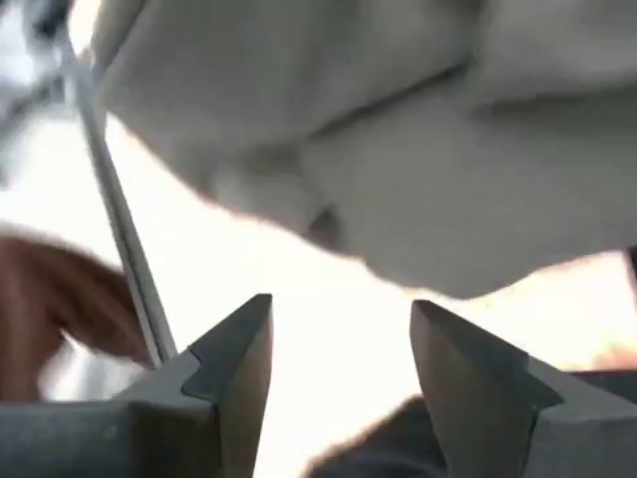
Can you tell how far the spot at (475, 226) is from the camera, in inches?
About 7.8 inches.
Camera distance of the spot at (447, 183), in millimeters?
Close to 205 millimeters.
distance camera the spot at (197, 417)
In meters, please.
The camera is 0.051 meters from the spot at (197, 417).
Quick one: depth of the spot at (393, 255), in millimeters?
Depth: 211 millimeters.
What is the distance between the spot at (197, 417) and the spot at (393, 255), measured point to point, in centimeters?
It comes to 16.9 centimeters.
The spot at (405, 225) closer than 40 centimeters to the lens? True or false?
True.
